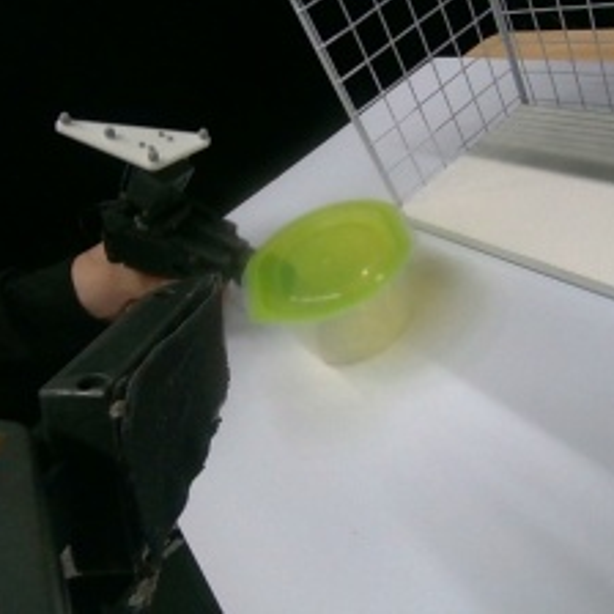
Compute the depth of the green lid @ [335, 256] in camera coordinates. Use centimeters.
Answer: 38.3cm
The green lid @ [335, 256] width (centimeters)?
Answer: 10.6cm
